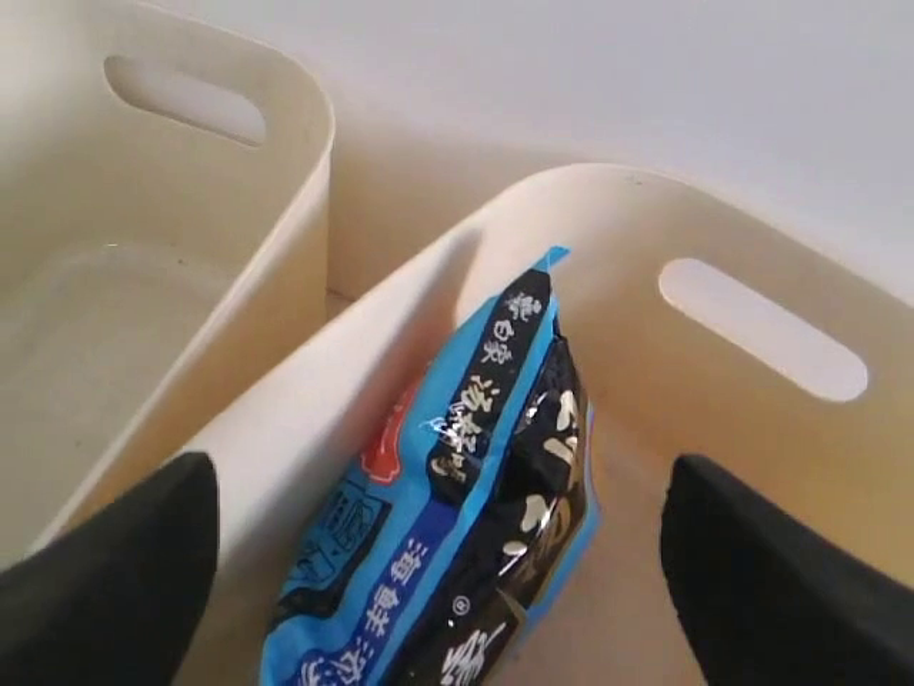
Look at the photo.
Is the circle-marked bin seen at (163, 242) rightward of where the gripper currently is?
No
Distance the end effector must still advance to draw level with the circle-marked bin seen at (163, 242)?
Roughly 26 cm
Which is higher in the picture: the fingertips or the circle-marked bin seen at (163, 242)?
The circle-marked bin seen at (163, 242)
